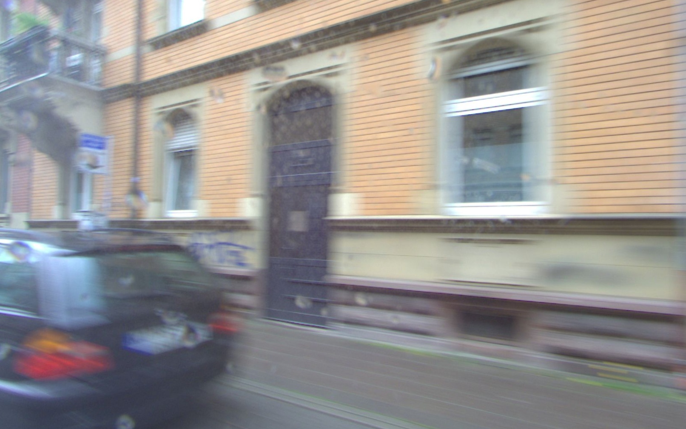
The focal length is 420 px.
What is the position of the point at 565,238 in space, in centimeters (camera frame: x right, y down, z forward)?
(234, 24, 443)

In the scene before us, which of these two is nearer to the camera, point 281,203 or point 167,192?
point 281,203

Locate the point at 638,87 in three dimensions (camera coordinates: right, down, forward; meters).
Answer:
(2.92, -1.20, 4.19)

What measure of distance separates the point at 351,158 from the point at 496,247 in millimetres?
2225

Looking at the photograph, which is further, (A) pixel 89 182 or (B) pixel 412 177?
(A) pixel 89 182

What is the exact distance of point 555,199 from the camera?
4.50 metres

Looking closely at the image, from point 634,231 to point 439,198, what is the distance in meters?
1.98

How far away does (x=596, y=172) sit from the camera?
14.2 feet

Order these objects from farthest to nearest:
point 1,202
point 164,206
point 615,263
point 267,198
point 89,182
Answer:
point 1,202
point 89,182
point 164,206
point 267,198
point 615,263

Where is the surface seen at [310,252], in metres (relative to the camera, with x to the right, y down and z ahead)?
(-0.49, 0.55, 6.31)

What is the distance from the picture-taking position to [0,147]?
466 inches

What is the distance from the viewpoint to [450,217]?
202 inches

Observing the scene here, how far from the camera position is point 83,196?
400 inches

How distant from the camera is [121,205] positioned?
8.49m

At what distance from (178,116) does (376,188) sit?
4.72 metres

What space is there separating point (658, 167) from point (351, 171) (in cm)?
343

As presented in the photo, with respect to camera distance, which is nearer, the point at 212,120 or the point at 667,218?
the point at 667,218

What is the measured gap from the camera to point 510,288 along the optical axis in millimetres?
4673

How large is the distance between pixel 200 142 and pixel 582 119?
596 centimetres

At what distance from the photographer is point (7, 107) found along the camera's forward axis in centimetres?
917

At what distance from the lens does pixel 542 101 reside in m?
4.79

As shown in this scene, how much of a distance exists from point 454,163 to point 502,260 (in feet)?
4.36

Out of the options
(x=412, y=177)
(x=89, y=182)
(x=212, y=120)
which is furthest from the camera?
(x=89, y=182)
